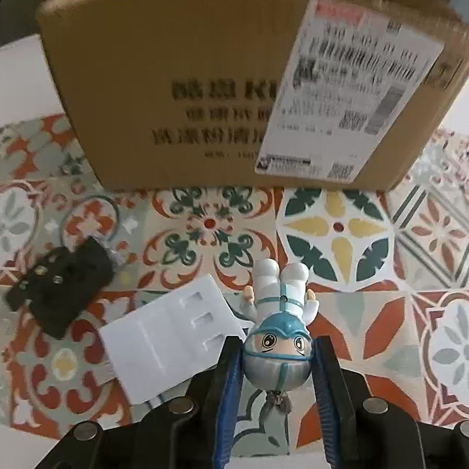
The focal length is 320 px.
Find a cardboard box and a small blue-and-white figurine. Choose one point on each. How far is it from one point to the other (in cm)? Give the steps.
Cardboard box: pixel (168, 45), depth: about 11.9 cm
Small blue-and-white figurine: pixel (281, 307), depth: about 11.7 cm
Gap in the image plane: about 13.0 cm
Depth gap = 11.9 - 11.7 = 0.2 cm
Total distance = sqrt(gap in the image plane^2 + depth gap^2) = sqrt(13.0^2 + 0.2^2) = 13.0 cm
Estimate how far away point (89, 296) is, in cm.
17.9
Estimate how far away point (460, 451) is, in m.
0.058
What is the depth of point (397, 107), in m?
0.165
